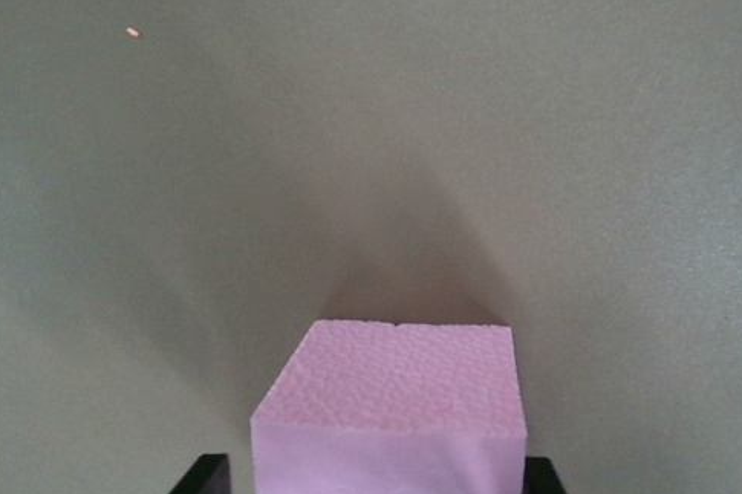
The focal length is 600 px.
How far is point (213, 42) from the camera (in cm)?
16.3
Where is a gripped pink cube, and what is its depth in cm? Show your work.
Pixel: (387, 429)
Edges: (256, 477), (520, 477)
Size in the image = 520 - 256 = 264 px
Actual size: about 5.7 cm
Distance = focal length * actual size / size in the image = 600 * 5.7 / 264 = 13.0 cm
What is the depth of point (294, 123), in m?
0.167
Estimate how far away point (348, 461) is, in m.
0.126
